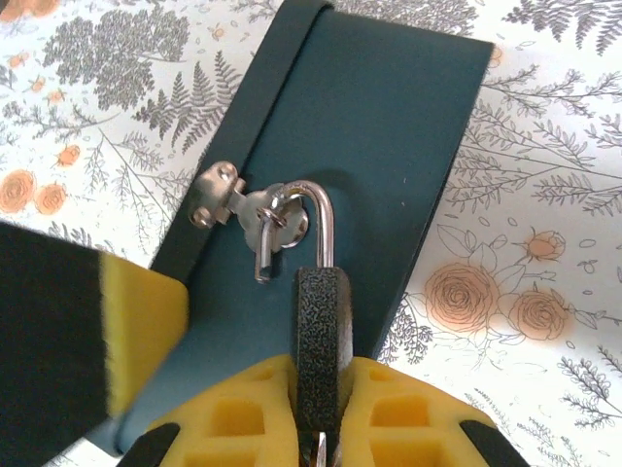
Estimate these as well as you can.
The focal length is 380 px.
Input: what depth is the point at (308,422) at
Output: 70 mm
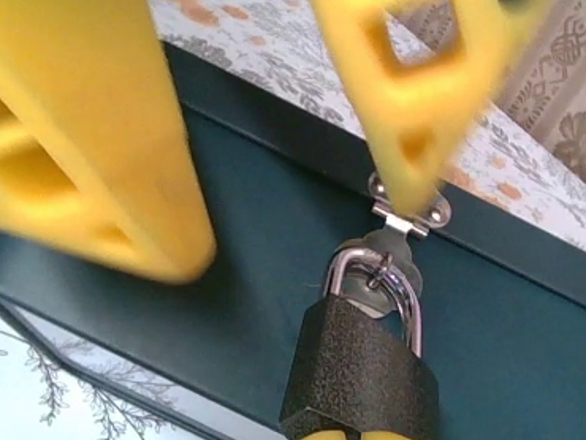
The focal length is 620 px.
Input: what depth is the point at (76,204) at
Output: 91 mm
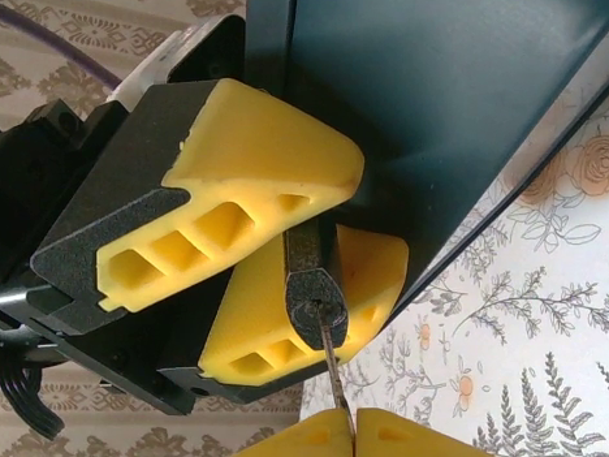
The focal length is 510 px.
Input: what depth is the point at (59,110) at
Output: 147 mm
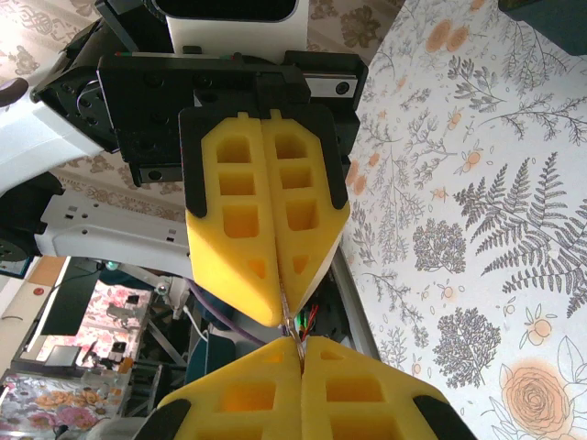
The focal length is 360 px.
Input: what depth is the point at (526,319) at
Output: 238 mm
